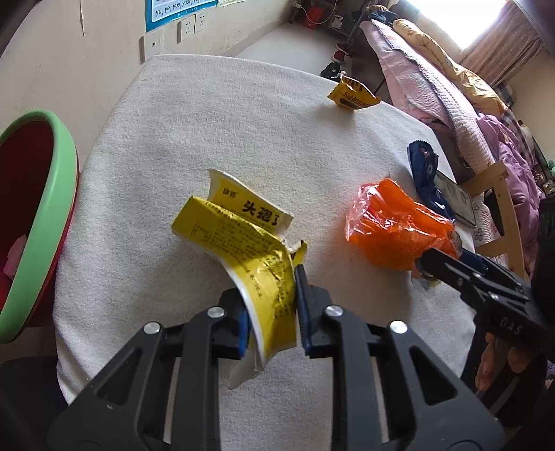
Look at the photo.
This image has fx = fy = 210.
- How far away from the viewer does point (x=378, y=98) sit? (in cm) Format: JSON
- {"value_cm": 23.2}
- The table located at (x=215, y=139) or point (x=319, y=362), farther from camera? Format: JSON
- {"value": "table located at (x=215, y=139)"}
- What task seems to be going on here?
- Someone seems to be using a gripper to pick up wrappers from the table, perhaps to clear them away.
- how far away is the yellow wrapper located at (x=243, y=250) from the camera in this shot
(in cm) Format: JSON
- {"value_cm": 9.6}
- Estimate the distance from the camera to the spot located at (x=434, y=80). (in cm) Format: JSON
- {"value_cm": 43.7}
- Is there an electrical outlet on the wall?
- Yes, there are outlets on the wall near the top left.
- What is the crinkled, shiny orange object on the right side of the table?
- It looks like a crumpled plastic wrapper or snack bag.
